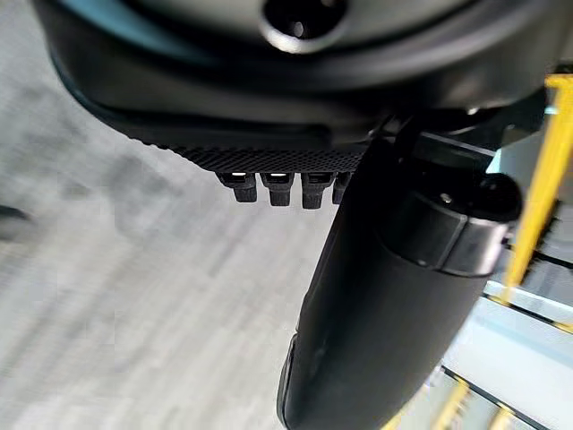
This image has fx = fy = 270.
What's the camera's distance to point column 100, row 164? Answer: 525mm
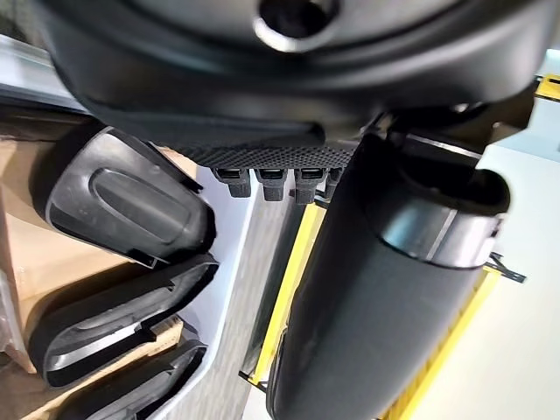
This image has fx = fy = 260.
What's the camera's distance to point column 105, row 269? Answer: 365mm
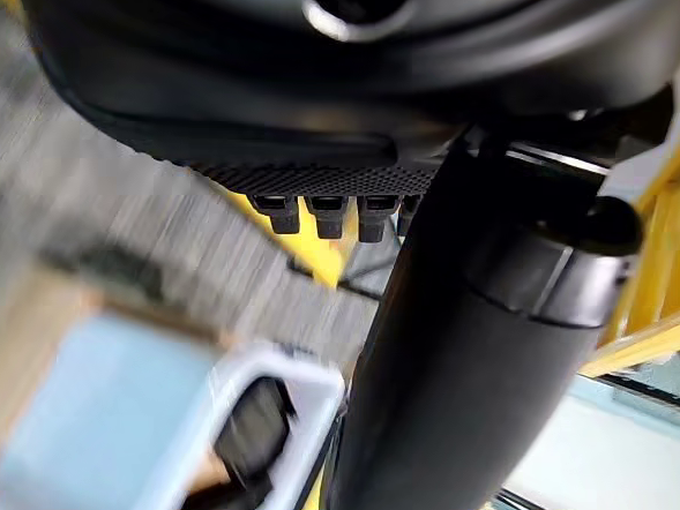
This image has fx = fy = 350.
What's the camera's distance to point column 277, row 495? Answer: 699mm
